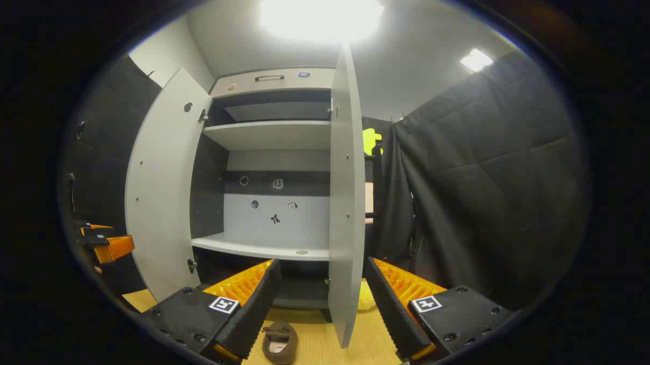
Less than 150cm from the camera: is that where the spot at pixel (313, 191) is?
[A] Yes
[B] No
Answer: [A]
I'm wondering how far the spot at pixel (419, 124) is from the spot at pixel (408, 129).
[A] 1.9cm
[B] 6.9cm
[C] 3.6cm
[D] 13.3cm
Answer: [D]
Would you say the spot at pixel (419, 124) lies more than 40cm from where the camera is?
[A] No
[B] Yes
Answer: [B]
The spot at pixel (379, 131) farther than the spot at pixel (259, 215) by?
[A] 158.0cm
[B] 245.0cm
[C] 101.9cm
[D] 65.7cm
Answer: [D]
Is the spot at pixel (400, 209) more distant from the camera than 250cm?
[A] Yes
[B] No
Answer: [B]
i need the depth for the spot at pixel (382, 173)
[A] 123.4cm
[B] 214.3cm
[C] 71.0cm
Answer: [A]
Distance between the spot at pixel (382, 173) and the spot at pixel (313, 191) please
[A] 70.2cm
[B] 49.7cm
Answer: [A]
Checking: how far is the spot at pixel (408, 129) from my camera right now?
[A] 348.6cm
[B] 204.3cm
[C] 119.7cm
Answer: [C]
